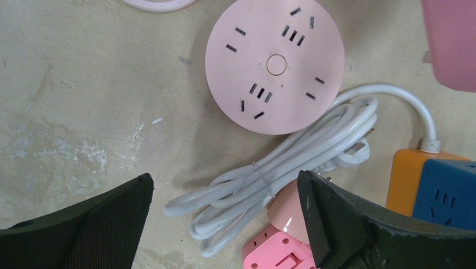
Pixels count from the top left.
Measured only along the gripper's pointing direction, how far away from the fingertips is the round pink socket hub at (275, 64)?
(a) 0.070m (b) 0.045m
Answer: a
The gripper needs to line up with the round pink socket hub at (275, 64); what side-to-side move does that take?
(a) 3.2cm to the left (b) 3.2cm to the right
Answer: b
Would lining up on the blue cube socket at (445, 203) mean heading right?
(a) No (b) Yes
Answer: b
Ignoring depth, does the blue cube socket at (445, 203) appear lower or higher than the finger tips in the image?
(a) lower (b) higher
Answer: a
